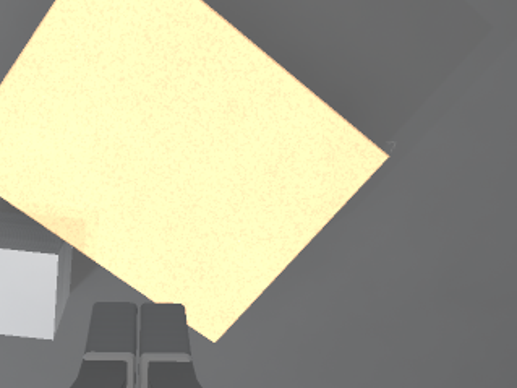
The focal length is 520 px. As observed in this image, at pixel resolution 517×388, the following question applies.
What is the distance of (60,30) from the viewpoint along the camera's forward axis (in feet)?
0.639

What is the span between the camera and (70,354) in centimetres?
27.7

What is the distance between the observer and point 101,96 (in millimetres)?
206

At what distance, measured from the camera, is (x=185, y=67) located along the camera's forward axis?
208 mm

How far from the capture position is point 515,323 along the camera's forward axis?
0.317 m
